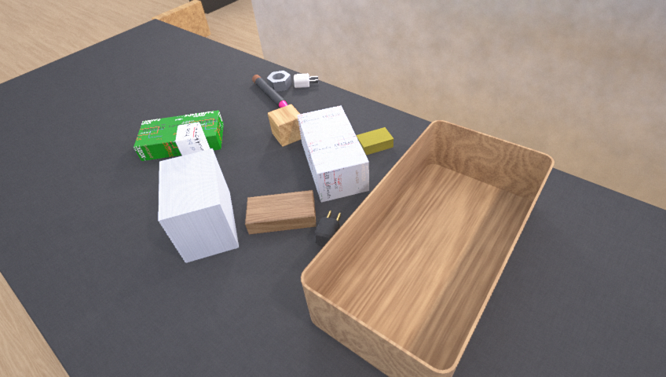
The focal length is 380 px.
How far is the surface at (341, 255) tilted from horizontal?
90 deg
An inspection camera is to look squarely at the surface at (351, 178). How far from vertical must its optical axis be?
90 deg
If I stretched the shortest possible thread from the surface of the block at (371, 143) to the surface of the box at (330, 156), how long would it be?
13mm
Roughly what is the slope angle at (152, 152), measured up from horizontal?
90 deg
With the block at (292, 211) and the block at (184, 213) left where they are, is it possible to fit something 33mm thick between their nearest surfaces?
No
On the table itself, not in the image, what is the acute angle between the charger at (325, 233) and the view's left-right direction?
72 deg
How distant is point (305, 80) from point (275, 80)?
57mm
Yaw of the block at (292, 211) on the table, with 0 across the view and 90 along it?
5 deg
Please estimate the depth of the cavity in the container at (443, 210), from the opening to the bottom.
75mm
